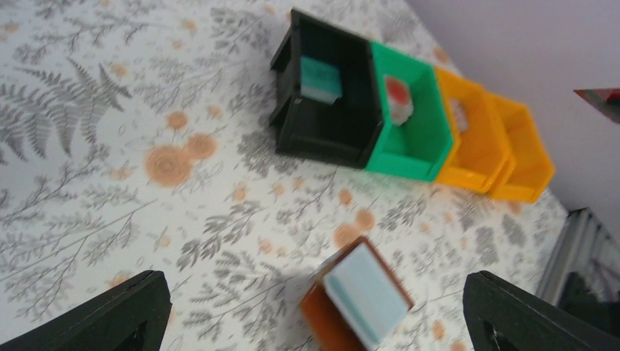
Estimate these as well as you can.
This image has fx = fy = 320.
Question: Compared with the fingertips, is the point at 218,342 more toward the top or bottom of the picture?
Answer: bottom

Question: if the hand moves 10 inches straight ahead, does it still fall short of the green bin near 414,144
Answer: yes

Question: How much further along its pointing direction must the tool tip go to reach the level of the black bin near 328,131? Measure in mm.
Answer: about 353 millimeters

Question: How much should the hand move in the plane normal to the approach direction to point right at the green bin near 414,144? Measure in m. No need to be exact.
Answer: right 0.15 meters / down 0.09 meters

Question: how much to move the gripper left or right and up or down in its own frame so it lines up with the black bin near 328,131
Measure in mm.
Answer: right 17 millimeters / down 61 millimeters

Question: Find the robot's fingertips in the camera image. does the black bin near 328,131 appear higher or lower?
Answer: higher

